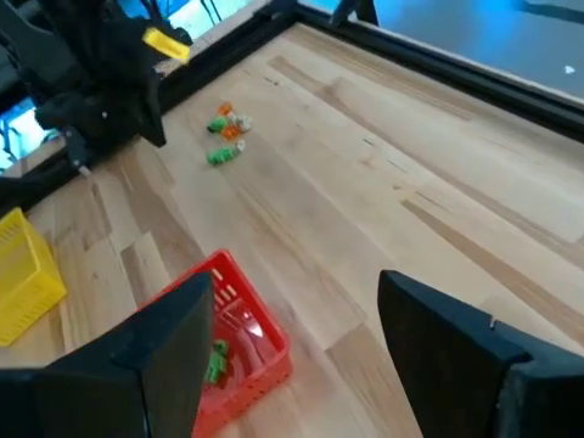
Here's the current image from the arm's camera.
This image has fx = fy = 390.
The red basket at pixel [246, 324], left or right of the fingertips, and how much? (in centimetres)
Around 2.7cm to the left.

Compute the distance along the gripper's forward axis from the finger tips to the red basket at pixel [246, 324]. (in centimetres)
18.9cm more.

